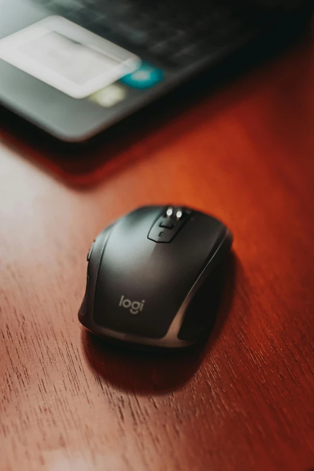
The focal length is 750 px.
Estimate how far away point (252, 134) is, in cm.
51.0
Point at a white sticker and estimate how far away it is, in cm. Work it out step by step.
Position in the image: (109, 95)
Endpoints: (89, 99), (126, 91)
Size in the image = sqrt((126 - 89)^2 + (99 - 91)^2) = 38 px
True size ≈ 2.4 cm
Distance = focal length * true size / size in the image = 750 * 2.4 / 38 = 47.4 cm
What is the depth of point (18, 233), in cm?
43.8
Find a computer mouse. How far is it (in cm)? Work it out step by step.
Position in the image: (154, 277)
Endpoints: (99, 335), (213, 217)
Size in the image = sqrt((213 - 99)^2 + (335 - 217)^2) = 164 px
True size ≈ 8.4 cm
Distance = focal length * true size / size in the image = 750 * 8.4 / 164 = 38.4 cm
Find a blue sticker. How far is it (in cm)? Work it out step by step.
Position in the image: (143, 77)
Endpoints: (120, 81), (163, 73)
Size in the image = sqrt((163 - 120)^2 + (81 - 73)^2) = 44 px
True size ≈ 3.0 cm
Distance = focal length * true size / size in the image = 750 * 3.0 / 44 = 51.1 cm
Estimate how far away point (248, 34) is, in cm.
54.9
